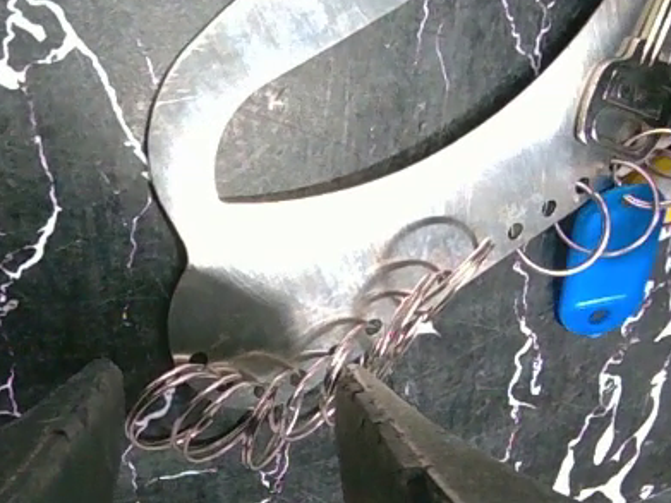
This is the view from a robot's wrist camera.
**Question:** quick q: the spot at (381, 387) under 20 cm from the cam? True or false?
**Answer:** True

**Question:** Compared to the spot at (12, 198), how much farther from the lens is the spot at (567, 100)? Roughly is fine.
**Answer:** 5 cm

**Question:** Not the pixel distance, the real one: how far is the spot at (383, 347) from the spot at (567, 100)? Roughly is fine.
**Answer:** 7 cm

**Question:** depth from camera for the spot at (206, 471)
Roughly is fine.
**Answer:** 17 cm

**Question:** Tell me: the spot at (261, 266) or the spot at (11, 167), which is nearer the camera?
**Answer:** The spot at (11, 167)

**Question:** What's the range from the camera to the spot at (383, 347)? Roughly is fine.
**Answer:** 18 cm

